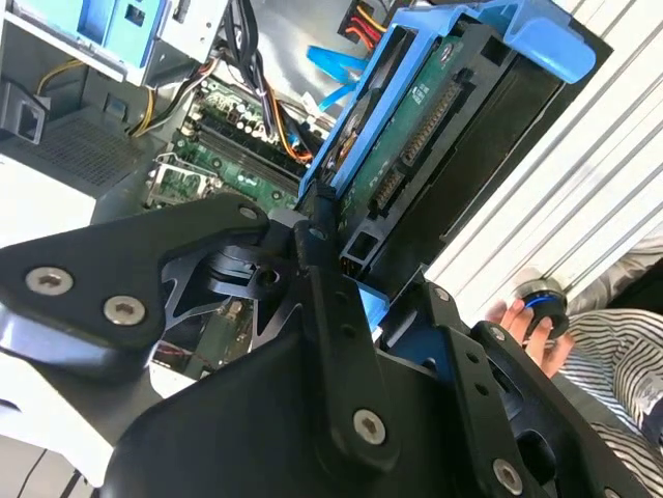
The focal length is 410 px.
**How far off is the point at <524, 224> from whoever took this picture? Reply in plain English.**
I'd estimate 49.8 cm.

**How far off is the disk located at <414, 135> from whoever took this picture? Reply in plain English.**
I'd estimate 11.5 cm.

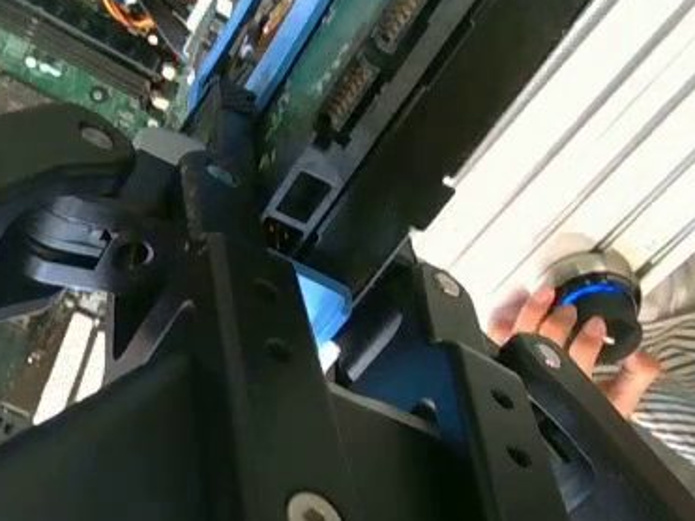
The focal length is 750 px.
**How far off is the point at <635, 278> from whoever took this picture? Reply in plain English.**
I'd estimate 55.9 cm.

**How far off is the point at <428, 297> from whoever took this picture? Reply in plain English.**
I'd estimate 12.6 cm.

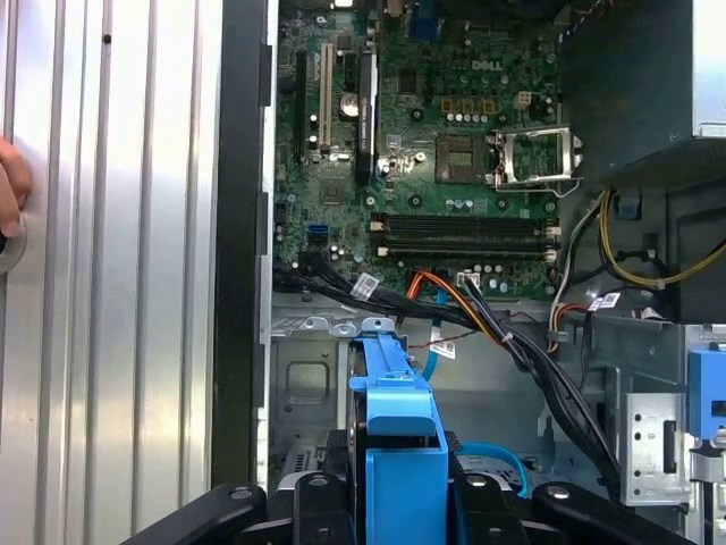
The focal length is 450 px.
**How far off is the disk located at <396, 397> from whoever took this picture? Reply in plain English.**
I'd estimate 12.2 cm.

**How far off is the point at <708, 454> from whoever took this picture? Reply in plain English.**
I'd estimate 24.0 cm.

